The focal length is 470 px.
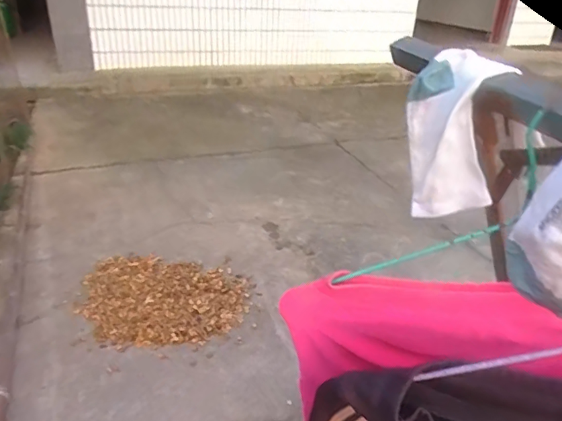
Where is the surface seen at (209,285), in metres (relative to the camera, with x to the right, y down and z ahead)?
(-0.360, 0.379, 2.359)

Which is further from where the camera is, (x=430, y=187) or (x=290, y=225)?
(x=290, y=225)

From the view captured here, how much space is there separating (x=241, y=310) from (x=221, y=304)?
11.4cm

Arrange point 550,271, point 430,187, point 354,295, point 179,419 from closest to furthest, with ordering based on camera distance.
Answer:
point 550,271, point 354,295, point 430,187, point 179,419

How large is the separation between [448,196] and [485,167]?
1.70 inches

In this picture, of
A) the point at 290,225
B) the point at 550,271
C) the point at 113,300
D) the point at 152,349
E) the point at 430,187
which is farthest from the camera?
the point at 290,225

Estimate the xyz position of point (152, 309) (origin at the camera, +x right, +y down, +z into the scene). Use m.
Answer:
(-0.592, 0.458, 2.173)

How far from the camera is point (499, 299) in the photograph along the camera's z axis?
41.6cm

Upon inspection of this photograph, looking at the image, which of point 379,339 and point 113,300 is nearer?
point 379,339

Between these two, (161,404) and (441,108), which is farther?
(161,404)

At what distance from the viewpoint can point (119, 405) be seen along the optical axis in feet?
5.533

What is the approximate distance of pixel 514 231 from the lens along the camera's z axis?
36.3cm

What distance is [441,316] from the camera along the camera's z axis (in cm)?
41.8

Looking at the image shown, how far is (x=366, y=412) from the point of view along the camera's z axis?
12.89 inches

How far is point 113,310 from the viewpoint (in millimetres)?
2149

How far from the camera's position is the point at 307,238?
2.948 metres

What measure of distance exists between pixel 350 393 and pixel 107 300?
211.4 centimetres

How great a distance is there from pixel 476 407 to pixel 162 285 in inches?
85.78

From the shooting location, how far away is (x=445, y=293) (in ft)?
1.372

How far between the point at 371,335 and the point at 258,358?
1570 millimetres

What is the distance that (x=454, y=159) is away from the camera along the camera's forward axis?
1.443 feet

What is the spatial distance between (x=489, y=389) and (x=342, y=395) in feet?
0.336

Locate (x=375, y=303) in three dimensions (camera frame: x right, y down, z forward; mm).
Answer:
(83, 82, 416)
